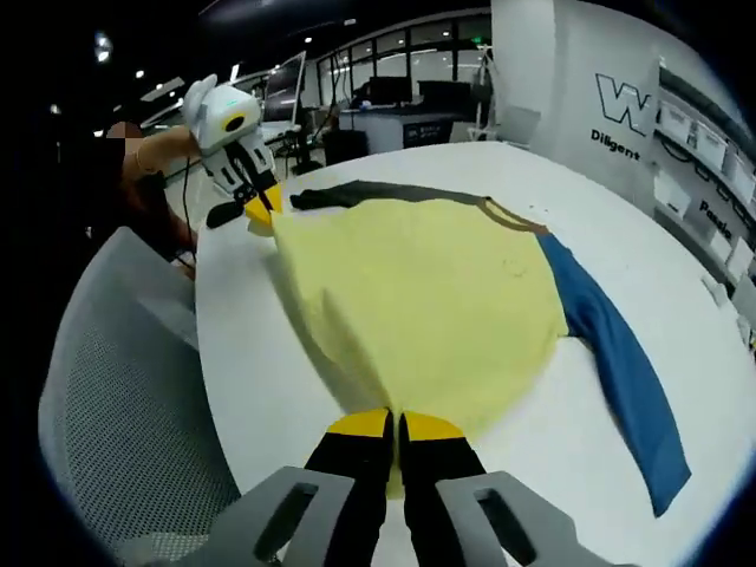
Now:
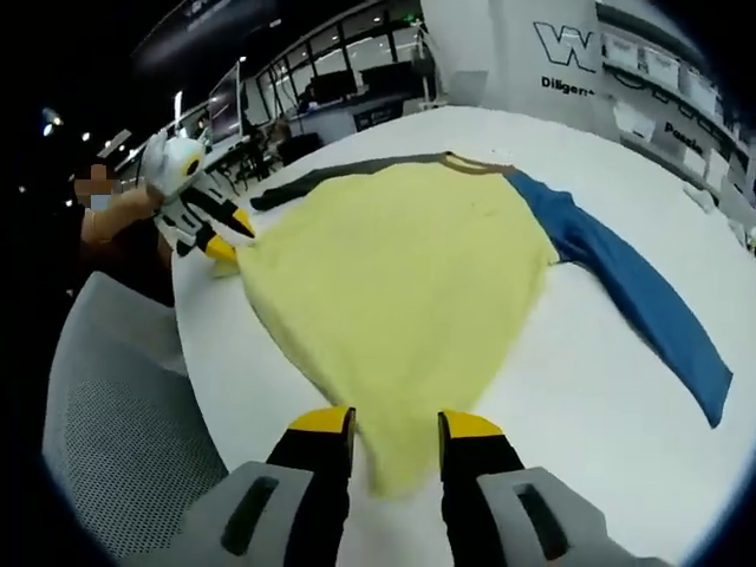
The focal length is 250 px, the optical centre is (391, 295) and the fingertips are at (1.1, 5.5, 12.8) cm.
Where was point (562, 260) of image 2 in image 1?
[570, 334]
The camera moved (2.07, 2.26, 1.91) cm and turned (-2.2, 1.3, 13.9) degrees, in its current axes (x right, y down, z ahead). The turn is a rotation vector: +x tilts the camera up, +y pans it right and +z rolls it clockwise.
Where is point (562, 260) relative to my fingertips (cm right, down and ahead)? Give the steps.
In image 1: (570, 334)
Lens distortion: too large to triangulate
Estimated depth ≈ 20.1 cm
Right of the camera ≈ 16.8 cm
Down from the camera ≈ -3.4 cm
From the fingertips = (right, down, depth) - fingertips = (16.8, -3.4, 20.1) - (1.1, 5.5, 12.8) = (15.7, -8.9, 7.3) cm
Between the fingers? no
